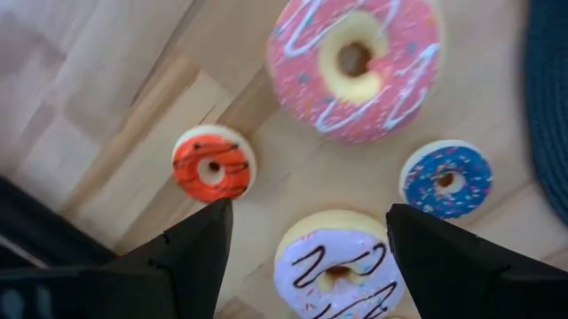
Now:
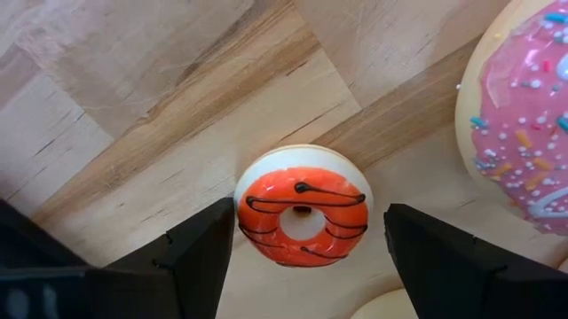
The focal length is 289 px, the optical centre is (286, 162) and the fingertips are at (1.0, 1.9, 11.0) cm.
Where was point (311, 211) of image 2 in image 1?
[220, 165]
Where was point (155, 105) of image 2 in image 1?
[121, 120]
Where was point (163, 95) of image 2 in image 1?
[124, 114]
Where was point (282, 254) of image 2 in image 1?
[204, 193]
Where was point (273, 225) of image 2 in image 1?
[192, 175]
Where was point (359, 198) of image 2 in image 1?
[236, 146]
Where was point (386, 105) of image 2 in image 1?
[247, 94]
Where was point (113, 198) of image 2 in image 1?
[108, 187]
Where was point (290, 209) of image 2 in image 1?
[204, 165]
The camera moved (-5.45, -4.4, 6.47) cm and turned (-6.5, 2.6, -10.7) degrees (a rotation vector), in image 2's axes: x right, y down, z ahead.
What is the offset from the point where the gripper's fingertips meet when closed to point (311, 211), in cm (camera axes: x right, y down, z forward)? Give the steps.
Same point in image 1: (220, 165)
Lens distortion: small
Without the rotation = (220, 165) rotated by (6.5, -2.6, 10.7) degrees = (209, 118)
Shift in x = 209 - 311 = -102 px
Pixels from centre = 209 - 286 = -77 px
Depth = (focal length * move right - pixels from centre * move ahead) / shift = (289 * (-5.45) - (-77) * 6.47) / (-102) = (-1575.05 - (-498.19)) / (-102) = -1076.86 / (-102) = 10.6 cm
Right of the camera = (x - centre x) * depth / focal length = (311 - 286) * 10.6 / 289 = 0.9 cm
Down from the camera = (y - centre y) * depth / focal length = (211 - 162) * 10.6 / 289 = 1.8 cm
From the fingertips = (right, down, depth) - fingertips = (0.9, 1.8, 10.6) - (1.0, 1.9, 11.0) = (-0.1, -0.1, -0.4) cm
Would closing now pinch that exact spot? yes
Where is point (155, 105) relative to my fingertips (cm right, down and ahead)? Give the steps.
Same point in image 1: (121, 120)
Lens distortion: small
Without the rotation = (121, 120) rotated by (6.5, -2.6, 10.7) degrees = (112, 51)
Shift in y = 51 - 105 = -54 px
Pixels from centre = 51 - 162 = -111 px
Depth = (focal length * move down - pixels from centre * move ahead) / shift = (289 * (-4.4) - (-111) * 6.47) / (-54) = (-1271.6 - (-718.17)) / (-54) = -553.43 / (-54) = 10.2 cm
Right of the camera = (x - centre x) * depth / focal length = (155 - 286) * 10.2 / 289 = -4.6 cm
Down from the camera = (y - centre y) * depth / focal length = (105 - 162) * 10.2 / 289 = -2.0 cm
From the fingertips = (right, down, depth) - fingertips = (-4.6, -2.0, 10.2) - (1.0, 1.9, 11.0) = (-5.6, -3.9, -0.8) cm
Would closing now pinch that exact spot? no
